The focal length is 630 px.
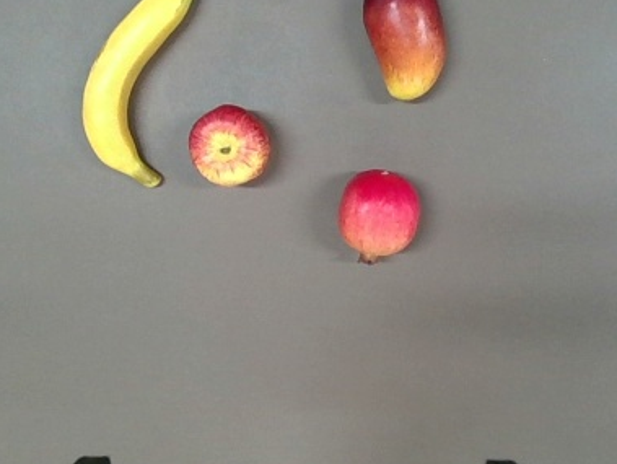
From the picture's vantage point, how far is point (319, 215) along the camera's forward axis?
2.061 feet

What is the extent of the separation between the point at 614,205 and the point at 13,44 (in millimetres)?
603

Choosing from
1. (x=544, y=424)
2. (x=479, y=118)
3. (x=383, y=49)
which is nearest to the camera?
(x=383, y=49)

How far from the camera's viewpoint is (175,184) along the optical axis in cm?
63.7

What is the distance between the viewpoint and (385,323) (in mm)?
639

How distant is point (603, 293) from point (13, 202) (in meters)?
0.601

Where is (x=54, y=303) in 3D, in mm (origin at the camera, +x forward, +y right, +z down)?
(666, -264, 75)

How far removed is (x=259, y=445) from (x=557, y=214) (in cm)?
39.1

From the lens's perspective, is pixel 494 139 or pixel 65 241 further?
pixel 65 241

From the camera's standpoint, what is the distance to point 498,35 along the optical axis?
1.922 ft

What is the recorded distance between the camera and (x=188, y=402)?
671mm

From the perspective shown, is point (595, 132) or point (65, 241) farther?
point (65, 241)

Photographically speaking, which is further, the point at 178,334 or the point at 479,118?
the point at 178,334

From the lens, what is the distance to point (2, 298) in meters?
0.669

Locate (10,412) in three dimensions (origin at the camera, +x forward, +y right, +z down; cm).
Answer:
(69.0, -32.3, 19.7)

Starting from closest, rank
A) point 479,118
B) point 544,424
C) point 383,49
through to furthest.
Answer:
point 383,49, point 479,118, point 544,424

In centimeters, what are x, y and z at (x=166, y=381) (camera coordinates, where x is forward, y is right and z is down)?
(67.0, -15.0, 15.9)

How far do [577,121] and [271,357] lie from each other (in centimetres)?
38.2

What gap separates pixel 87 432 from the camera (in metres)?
0.687

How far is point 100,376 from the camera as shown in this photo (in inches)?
26.56

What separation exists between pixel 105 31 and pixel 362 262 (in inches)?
13.14

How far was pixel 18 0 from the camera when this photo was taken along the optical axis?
0.620 m

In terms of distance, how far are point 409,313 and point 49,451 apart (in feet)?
1.385
